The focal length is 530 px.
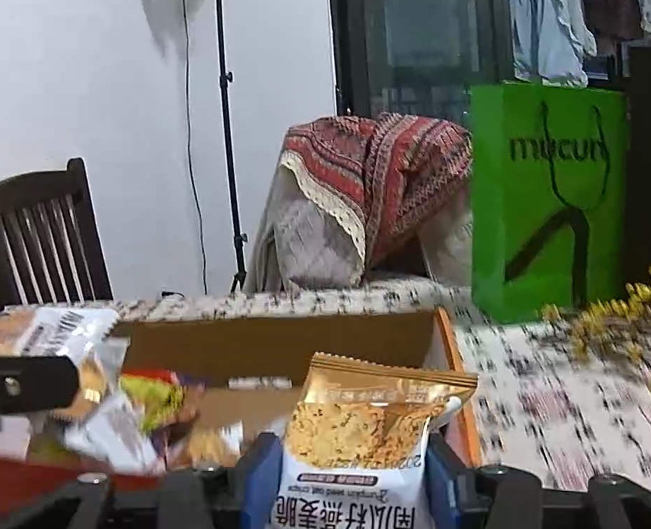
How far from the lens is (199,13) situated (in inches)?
66.07

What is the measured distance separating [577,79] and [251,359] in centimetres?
252.0

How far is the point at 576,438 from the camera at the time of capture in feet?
1.145

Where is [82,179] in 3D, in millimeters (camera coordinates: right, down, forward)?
(-628, -231, 1250)

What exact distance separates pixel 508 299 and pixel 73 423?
0.468 m

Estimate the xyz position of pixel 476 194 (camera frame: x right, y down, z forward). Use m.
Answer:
(0.181, -0.087, 0.616)

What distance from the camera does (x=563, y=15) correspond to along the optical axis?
2.248m

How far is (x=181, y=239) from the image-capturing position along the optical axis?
1786 mm

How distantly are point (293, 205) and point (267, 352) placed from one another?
2.677ft

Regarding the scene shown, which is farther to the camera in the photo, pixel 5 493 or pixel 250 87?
pixel 250 87

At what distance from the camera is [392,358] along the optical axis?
17.88 inches

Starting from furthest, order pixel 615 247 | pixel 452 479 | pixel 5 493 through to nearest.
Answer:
pixel 615 247, pixel 5 493, pixel 452 479

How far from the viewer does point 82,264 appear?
1.224 m

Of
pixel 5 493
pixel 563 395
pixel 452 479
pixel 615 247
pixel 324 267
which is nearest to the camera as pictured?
pixel 452 479

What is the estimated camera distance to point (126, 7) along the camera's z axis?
4.560 feet

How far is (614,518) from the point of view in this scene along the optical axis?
0.066 metres

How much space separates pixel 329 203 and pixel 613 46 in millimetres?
2297

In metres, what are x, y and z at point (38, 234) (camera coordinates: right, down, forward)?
(-0.653, -0.081, 1.068)

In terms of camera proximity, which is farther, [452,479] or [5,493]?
[5,493]

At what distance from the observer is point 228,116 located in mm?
1784

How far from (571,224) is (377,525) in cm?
53.0

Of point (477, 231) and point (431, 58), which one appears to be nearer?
point (477, 231)

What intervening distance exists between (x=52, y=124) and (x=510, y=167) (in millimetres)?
1079
